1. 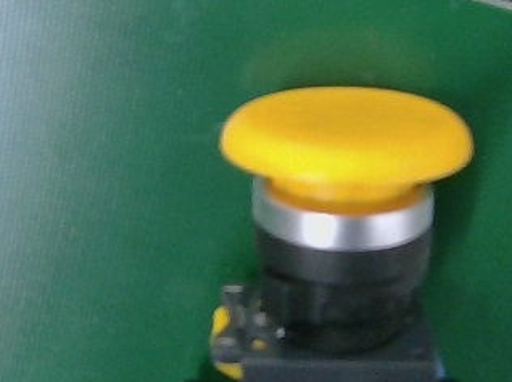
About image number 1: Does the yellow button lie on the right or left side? Right
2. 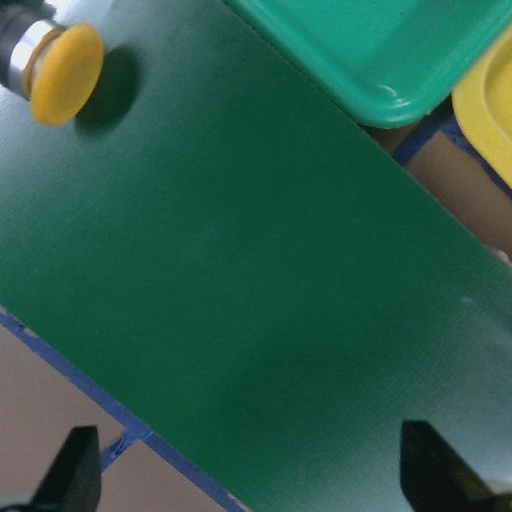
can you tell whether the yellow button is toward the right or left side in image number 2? Left
